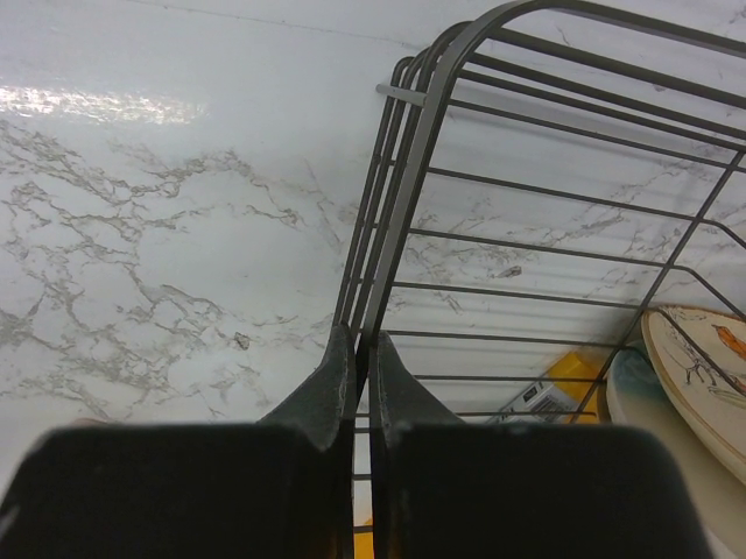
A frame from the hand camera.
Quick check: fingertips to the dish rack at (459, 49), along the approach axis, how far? 1.8 in
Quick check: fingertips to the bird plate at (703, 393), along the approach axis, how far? 1.2 in
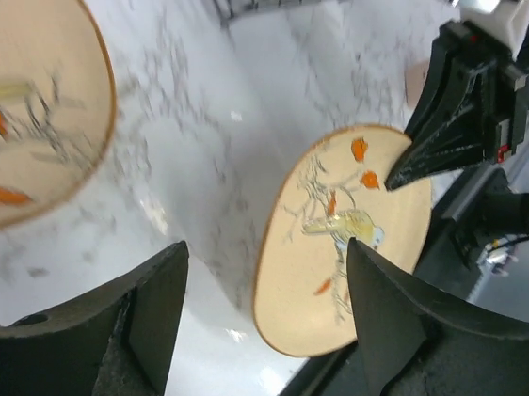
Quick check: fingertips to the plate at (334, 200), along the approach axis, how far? 4.2 in
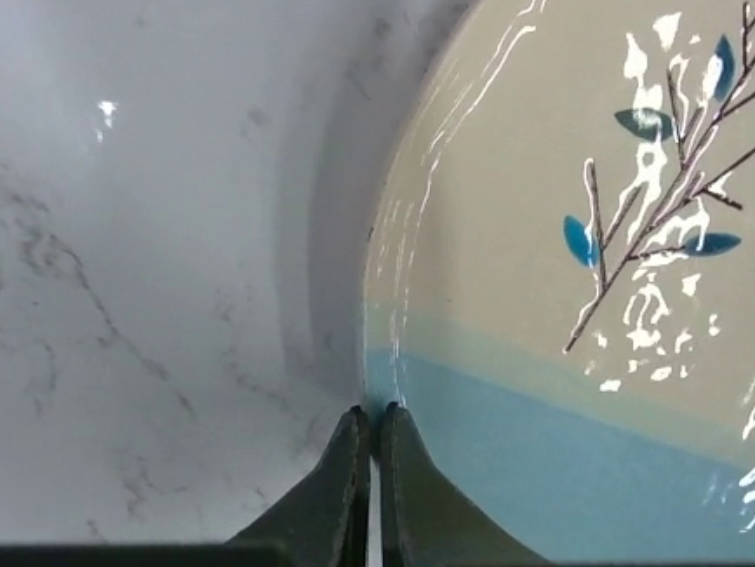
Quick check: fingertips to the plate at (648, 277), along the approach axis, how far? 1.2 in
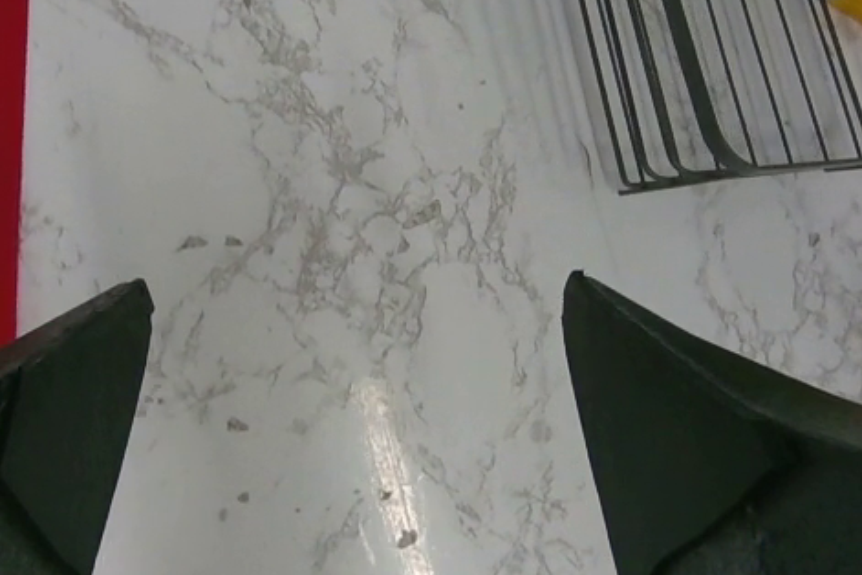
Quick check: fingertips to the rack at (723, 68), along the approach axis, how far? 12.0 in
